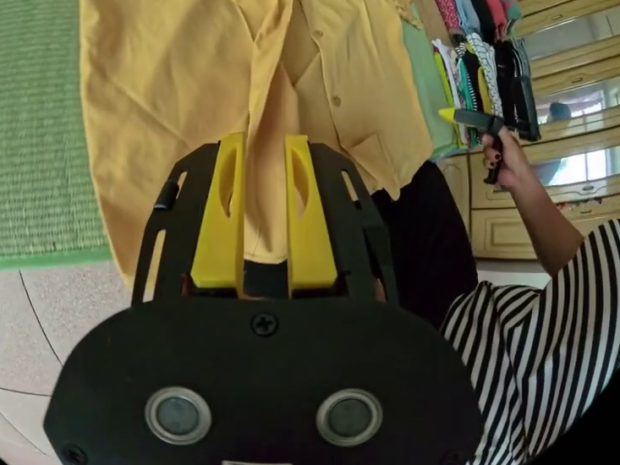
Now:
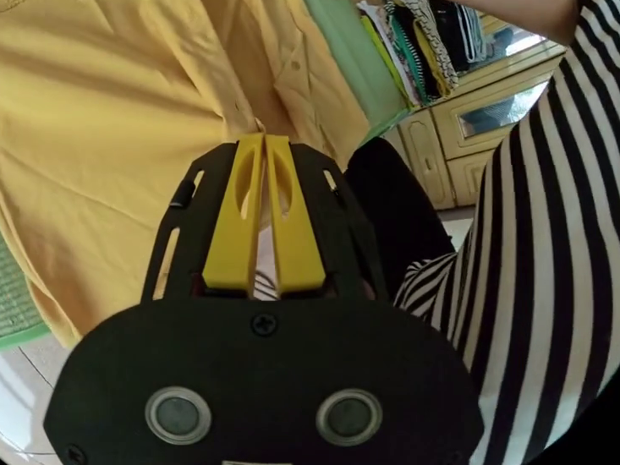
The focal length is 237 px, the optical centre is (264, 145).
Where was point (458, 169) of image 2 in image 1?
[480, 220]
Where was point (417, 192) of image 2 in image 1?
[457, 216]
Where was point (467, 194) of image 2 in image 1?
[482, 246]
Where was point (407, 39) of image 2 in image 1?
[469, 83]
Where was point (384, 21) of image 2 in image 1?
[453, 62]
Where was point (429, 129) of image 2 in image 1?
[462, 175]
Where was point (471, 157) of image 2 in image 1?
[494, 211]
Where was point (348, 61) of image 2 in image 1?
[421, 89]
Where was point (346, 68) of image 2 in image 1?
[420, 95]
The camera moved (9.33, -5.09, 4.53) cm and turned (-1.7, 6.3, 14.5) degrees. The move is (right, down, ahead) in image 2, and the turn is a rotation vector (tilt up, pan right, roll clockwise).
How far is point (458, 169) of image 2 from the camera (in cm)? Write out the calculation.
In image 1: (480, 220)
Lens distortion: too large to triangulate
Depth ~ 111.6 cm
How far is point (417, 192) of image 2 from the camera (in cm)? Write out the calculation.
In image 1: (457, 216)
Lens distortion: too large to triangulate
Depth ~ 37.7 cm
